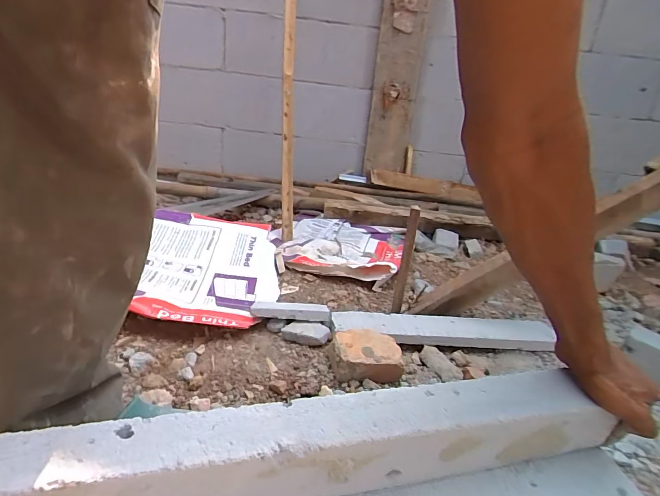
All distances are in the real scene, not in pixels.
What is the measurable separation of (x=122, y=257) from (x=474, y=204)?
1.181 m

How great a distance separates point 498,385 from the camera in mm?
384

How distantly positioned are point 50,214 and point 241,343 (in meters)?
0.413

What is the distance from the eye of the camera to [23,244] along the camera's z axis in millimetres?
300

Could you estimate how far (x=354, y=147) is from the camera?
4.954 ft

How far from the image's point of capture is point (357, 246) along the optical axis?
1088 mm

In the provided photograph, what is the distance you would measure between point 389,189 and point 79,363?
4.092 feet

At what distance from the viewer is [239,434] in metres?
0.291

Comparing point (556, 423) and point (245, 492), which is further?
point (556, 423)

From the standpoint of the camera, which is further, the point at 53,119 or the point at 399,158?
the point at 399,158

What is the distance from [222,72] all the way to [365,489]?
57.92 inches

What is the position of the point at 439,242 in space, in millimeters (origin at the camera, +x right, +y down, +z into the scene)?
(331, -18, 1162)

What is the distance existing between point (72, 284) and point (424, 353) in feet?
1.728

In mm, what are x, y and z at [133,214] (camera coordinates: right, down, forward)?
(-168, -29, 329)

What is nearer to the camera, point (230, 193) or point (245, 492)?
point (245, 492)

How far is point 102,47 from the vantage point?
0.263 m

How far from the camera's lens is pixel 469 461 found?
361 millimetres

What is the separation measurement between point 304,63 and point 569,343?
4.504 feet

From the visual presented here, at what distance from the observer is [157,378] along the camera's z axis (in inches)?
22.38

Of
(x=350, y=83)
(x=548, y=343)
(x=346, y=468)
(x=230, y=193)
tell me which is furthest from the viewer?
(x=350, y=83)

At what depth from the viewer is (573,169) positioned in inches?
9.73

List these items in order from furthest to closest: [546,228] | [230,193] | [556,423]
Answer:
[230,193]
[556,423]
[546,228]

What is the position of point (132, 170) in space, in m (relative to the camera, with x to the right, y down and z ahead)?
(-0.157, -0.061, 0.306)
